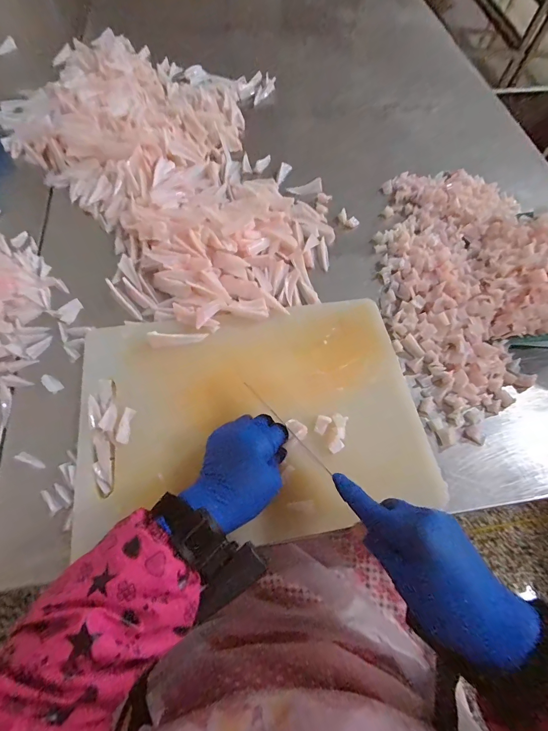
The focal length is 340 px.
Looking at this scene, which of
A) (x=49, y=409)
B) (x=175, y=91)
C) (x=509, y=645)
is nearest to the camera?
(x=509, y=645)

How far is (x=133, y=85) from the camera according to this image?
64.3 centimetres

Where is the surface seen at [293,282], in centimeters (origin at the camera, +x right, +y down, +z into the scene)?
(2.7, -11.6, 47.7)

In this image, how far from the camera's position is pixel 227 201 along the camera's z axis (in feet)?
1.75

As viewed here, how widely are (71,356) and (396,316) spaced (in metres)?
0.42

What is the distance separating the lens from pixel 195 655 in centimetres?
33.1

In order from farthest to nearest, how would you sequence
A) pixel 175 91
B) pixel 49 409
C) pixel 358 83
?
pixel 358 83 > pixel 175 91 > pixel 49 409

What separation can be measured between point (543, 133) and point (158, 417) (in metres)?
1.66

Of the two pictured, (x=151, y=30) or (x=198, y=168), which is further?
(x=151, y=30)

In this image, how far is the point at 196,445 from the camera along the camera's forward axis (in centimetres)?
36.9

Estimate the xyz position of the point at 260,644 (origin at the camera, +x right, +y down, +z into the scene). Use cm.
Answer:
(-1.3, 27.1, 33.1)

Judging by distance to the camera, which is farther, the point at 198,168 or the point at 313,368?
the point at 198,168

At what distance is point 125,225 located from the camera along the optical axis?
19.63 inches

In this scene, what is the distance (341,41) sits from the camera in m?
0.82

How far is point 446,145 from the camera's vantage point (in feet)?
2.33

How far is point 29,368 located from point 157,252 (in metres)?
0.21

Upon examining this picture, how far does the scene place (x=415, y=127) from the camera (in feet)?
2.38

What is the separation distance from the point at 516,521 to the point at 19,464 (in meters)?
1.43

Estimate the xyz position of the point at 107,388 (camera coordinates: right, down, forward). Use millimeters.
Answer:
(-193, 27, 394)

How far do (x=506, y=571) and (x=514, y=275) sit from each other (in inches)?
42.92

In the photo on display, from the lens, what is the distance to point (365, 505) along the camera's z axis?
0.29m

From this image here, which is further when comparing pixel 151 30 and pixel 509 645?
pixel 151 30

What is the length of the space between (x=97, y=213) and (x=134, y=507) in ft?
1.43
